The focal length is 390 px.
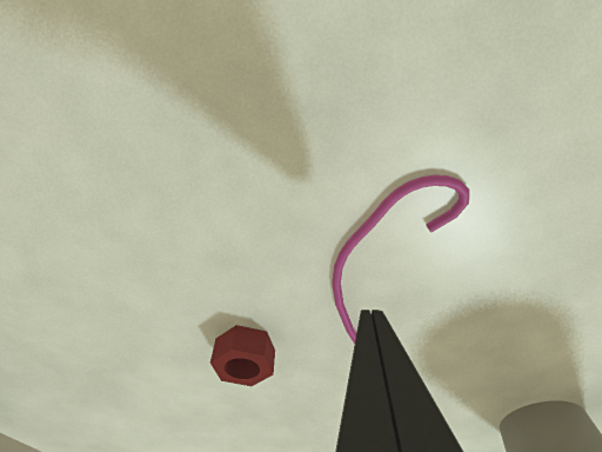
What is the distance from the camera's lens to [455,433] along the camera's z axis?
236mm

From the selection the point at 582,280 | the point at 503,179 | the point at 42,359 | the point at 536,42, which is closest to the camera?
the point at 536,42

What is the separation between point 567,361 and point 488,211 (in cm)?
11.0

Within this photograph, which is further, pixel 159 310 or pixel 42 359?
pixel 42 359

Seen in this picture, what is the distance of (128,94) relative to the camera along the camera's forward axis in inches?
4.55

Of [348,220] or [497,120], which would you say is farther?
[348,220]

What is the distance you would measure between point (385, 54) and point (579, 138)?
0.069 metres

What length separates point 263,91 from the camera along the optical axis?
0.114 m

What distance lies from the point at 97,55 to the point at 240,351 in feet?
0.402

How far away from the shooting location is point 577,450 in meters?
0.190

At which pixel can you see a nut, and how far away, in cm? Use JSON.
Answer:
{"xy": [245, 347], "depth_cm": 17.0}

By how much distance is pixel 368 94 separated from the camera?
0.114m

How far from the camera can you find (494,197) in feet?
0.442

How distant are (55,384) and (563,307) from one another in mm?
258

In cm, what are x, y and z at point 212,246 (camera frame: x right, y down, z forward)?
(-3.5, 0.8, 15.0)

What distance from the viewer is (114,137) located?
12.4cm

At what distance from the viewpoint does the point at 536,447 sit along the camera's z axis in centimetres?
19.9

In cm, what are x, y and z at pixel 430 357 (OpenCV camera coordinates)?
(6.4, 6.5, 19.0)
